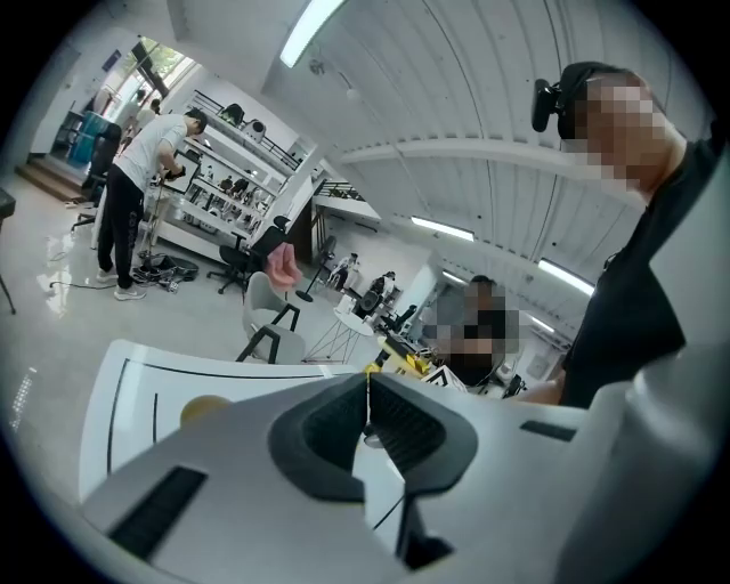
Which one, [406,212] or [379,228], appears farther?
[379,228]

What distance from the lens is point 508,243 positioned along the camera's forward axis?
233.7 cm

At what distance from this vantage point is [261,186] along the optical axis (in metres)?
2.053

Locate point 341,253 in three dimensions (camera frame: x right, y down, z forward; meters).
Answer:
(-0.778, -1.126, 5.504)

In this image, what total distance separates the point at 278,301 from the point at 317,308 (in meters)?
2.093

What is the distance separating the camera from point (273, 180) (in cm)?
626.8

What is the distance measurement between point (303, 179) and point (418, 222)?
85.59 inches

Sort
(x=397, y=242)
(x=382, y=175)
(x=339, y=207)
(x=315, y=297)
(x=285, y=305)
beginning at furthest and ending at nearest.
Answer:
1. (x=339, y=207)
2. (x=397, y=242)
3. (x=315, y=297)
4. (x=382, y=175)
5. (x=285, y=305)

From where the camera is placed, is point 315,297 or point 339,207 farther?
point 339,207

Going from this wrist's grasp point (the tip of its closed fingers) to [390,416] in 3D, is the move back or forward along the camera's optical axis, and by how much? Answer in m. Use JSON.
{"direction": "back", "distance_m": 0.023}

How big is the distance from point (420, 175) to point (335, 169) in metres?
1.731

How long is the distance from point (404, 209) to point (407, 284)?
1.800m

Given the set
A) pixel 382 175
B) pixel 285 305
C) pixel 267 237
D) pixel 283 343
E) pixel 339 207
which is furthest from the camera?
pixel 339 207

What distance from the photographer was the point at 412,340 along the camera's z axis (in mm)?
5206

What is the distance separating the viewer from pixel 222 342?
1208mm

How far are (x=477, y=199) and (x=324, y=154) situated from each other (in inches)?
105.43

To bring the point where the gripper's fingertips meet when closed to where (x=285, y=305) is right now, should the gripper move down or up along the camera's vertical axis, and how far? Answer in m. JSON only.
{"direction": "down", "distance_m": 0.077}

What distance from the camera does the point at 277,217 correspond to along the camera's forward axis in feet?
7.073

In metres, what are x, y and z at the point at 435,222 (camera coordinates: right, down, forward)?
(1.140, -1.073, 2.615)

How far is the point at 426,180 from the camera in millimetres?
2365

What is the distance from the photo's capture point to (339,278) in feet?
15.635

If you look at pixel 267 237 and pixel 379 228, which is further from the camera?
pixel 379 228

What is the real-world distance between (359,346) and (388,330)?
5.839 ft

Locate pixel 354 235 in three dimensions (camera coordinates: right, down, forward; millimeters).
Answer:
(-366, -1702, 5396)

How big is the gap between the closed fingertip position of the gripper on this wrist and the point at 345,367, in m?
0.628

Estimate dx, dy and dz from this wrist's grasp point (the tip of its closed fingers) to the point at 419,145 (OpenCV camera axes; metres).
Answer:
(0.623, -1.739, 1.528)

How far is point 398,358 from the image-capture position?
1361 mm
